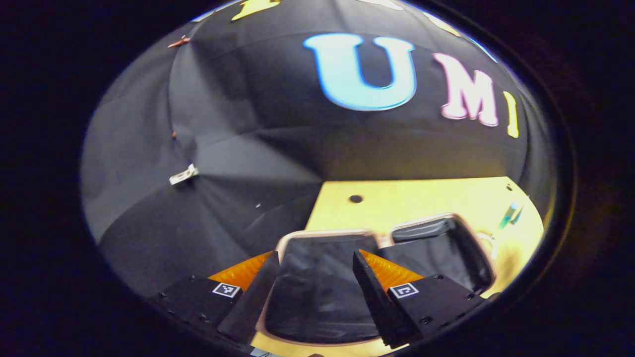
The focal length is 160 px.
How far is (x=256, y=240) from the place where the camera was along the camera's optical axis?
22.10 inches

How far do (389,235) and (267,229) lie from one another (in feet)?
1.58

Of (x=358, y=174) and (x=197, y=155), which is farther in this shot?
(x=358, y=174)

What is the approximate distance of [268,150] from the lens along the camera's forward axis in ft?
1.83

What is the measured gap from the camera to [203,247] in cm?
36.2

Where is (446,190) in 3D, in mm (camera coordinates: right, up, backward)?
(552, -41, -516)

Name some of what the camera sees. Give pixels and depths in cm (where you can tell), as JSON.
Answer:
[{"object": "suitcase", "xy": [446, 248]}, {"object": "desk", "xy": [421, 198], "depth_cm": 51.1}]

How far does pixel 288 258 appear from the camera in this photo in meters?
0.30

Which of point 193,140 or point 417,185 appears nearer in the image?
point 193,140

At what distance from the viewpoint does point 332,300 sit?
0.20 metres

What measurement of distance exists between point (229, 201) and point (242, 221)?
10.2 cm

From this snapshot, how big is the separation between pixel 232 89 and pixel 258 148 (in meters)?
0.26

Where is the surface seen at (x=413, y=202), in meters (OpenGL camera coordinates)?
(0.354, -0.087, -0.503)

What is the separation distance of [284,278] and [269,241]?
389 mm

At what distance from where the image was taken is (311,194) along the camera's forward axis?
0.72 m

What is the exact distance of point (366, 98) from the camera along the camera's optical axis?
0.38 m

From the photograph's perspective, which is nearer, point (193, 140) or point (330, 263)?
point (330, 263)

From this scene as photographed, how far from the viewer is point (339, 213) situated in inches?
20.34
